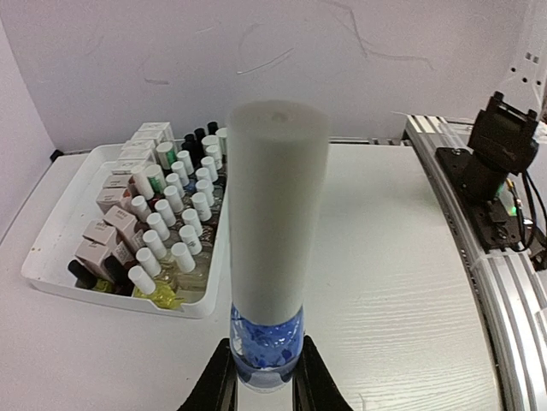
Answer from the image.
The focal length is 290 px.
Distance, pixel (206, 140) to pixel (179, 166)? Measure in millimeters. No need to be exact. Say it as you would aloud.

fifty-seven millimetres

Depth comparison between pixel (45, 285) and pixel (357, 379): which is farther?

pixel (45, 285)

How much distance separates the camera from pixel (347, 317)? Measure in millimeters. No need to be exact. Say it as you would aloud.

two hundred seventy-one millimetres

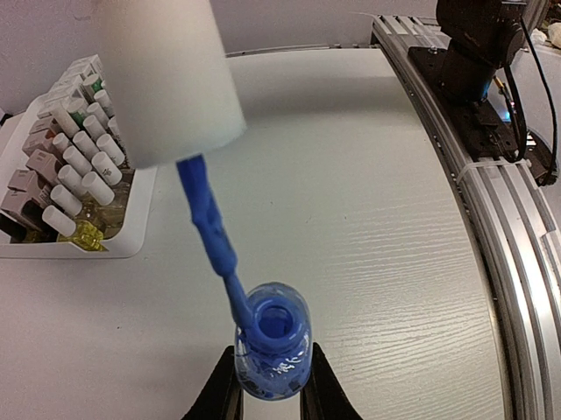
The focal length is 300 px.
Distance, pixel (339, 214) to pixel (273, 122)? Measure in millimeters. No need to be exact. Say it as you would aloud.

one hundred twenty-nine millimetres

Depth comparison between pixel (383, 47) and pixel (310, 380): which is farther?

pixel (383, 47)

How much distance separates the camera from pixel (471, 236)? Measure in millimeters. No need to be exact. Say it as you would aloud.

two hundred twenty-eight millimetres

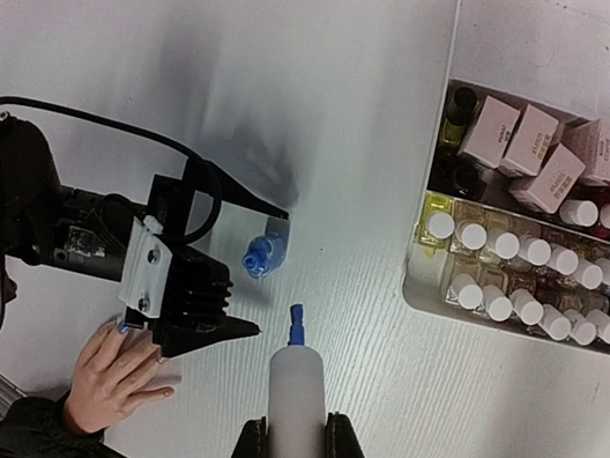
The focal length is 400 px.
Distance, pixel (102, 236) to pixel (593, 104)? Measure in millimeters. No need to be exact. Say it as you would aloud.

three hundred sixty-seven millimetres

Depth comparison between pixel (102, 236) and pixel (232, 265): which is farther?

pixel (232, 265)

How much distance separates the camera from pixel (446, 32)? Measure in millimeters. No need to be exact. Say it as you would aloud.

two hundred seventy-two millimetres

